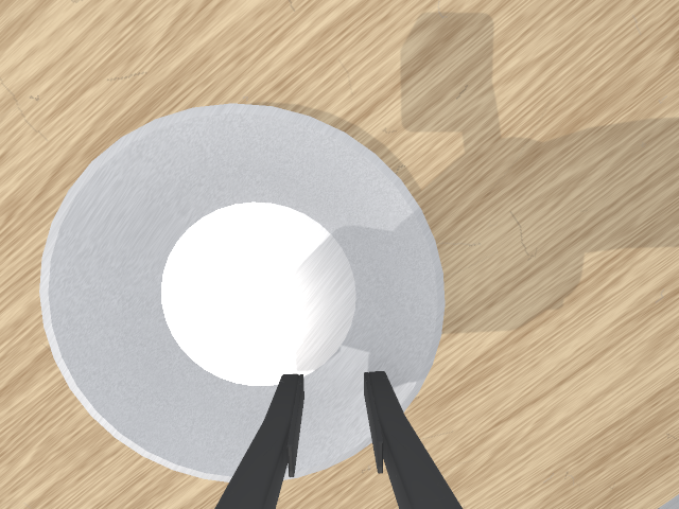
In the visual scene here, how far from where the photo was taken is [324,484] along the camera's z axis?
163mm

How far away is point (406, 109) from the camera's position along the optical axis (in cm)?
13.2

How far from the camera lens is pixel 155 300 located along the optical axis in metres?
0.135

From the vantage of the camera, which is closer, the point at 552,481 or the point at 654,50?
the point at 654,50

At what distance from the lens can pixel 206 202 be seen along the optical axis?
0.127 meters

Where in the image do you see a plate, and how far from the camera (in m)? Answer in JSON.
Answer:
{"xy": [239, 285], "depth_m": 0.137}

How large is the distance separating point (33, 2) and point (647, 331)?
308 mm

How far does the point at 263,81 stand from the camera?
0.126 meters

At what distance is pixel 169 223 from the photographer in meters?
0.127

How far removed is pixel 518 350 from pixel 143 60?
0.212 metres

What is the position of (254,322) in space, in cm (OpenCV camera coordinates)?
(-3.9, 3.1, 14.1)

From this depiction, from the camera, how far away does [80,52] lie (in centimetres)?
12.1

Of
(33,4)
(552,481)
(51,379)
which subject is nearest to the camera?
(33,4)

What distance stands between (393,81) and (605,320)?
6.15 inches

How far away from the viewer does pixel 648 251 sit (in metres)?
0.151

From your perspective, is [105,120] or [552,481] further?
[552,481]

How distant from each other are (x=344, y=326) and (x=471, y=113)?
0.109 m

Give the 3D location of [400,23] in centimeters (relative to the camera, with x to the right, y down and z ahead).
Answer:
(2.5, -9.4, 12.6)
